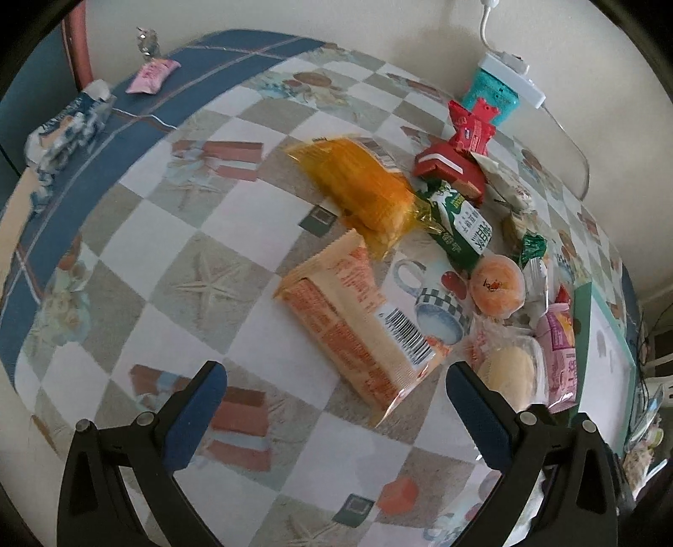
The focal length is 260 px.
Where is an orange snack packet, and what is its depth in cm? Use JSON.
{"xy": [374, 346], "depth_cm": 12.7}
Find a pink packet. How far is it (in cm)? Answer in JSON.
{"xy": [555, 335], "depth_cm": 16.4}
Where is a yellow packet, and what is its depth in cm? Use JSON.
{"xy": [351, 169], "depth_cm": 15.6}
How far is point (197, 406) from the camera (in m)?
0.08
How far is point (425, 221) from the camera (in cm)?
19.5
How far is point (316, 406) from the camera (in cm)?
14.2
